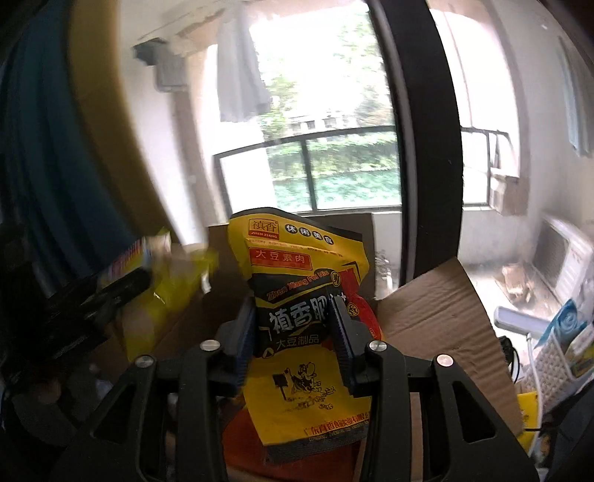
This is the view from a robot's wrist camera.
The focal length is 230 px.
Operator: If I'm looking through this camera, how far away is the box @ (438, 319)? No need to be exact.
Robot: 170 mm
Operator: Between pixel (276, 99) and pixel (405, 232), which is further from where the shot was taken?
Robot: Pixel (276, 99)
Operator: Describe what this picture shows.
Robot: A black gripper holds a yellow, black and red packet above an open cardboard box, with a bright balcony in the background.
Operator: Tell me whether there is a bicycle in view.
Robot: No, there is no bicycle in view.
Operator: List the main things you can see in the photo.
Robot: Snack packet, gripper fingers, cardboard box, curtain, window, hanging laundry
Operator: Estimate how far from the lens pixel (188, 324) is. No need to be exact.
Robot: 314 mm
